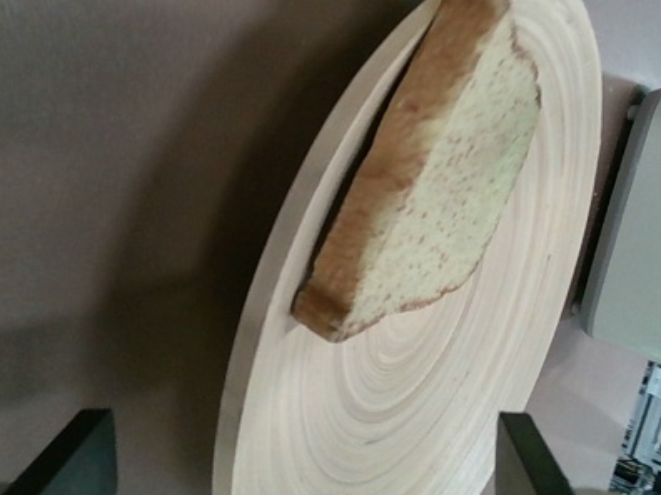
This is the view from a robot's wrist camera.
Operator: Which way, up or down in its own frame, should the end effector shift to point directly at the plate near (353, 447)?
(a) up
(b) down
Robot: b
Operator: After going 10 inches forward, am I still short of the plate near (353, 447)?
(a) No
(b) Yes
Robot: a
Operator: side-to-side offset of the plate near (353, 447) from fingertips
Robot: 0.5 inches to the right.
